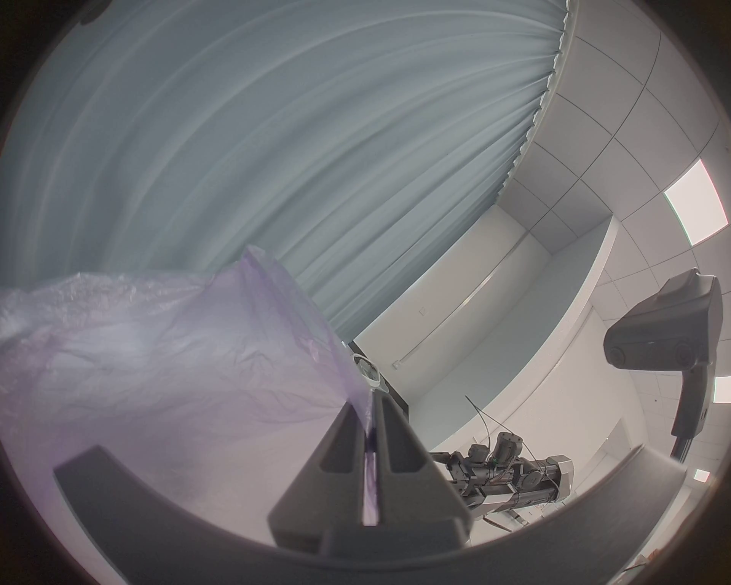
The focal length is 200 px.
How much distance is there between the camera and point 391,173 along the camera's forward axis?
0.634 m

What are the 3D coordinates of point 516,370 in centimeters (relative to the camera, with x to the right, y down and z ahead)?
(99.8, 50.6, 104.8)

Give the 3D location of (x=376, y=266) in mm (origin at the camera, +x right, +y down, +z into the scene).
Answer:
(68, -162, 1185)

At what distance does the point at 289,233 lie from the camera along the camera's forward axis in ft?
1.857

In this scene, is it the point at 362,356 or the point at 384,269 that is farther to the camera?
the point at 362,356

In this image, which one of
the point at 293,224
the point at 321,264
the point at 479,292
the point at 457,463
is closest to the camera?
the point at 457,463

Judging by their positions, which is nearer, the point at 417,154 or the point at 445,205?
the point at 417,154

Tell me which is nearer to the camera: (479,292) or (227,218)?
(227,218)

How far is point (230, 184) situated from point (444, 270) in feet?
7.351

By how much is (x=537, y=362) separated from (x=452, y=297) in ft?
4.141

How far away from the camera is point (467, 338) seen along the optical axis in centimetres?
206.3

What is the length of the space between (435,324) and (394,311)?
0.499 m

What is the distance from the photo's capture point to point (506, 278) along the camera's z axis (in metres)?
2.026

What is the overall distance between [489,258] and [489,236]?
283mm

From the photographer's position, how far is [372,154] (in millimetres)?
538

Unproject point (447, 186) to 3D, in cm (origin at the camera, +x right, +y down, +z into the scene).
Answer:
(46.8, -60.6, 98.7)

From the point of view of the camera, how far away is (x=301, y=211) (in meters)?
0.548

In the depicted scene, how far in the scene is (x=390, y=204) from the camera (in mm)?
783

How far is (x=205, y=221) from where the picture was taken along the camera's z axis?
0.368 m

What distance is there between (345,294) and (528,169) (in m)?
2.151

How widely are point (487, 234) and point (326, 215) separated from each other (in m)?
2.288

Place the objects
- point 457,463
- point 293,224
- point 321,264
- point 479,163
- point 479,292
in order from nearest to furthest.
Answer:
point 457,463 < point 293,224 < point 321,264 < point 479,163 < point 479,292

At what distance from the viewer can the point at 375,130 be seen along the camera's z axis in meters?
0.488
